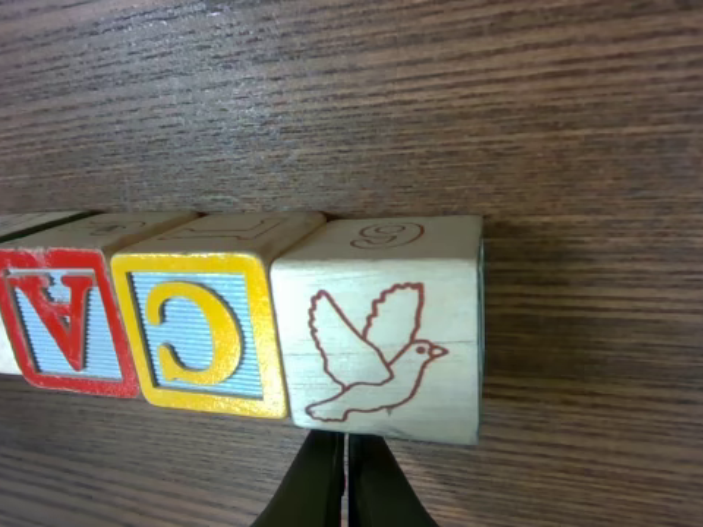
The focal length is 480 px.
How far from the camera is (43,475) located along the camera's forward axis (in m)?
0.152

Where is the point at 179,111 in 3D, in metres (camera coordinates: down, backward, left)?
(-0.032, -0.099, 0.036)

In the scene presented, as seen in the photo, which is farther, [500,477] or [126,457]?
[126,457]

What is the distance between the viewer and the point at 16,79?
0.108m

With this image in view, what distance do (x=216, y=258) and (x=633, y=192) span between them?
0.226ft

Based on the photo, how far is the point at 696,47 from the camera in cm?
7.1

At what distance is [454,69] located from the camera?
8.1 centimetres

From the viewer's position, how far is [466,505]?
10.9cm

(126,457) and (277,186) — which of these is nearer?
(277,186)

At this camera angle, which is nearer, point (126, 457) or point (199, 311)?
point (199, 311)

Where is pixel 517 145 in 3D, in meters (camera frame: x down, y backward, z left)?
(-0.020, -0.082, -0.029)

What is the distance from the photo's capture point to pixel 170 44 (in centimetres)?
9.5

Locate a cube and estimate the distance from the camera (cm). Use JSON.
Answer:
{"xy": [62, 318], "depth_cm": 8.6}

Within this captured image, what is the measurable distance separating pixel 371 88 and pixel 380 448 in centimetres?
6.2

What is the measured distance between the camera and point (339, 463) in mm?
75

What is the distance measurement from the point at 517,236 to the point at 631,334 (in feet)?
0.090

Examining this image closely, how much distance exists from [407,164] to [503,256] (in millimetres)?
25

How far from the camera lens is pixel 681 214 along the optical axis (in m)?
0.079
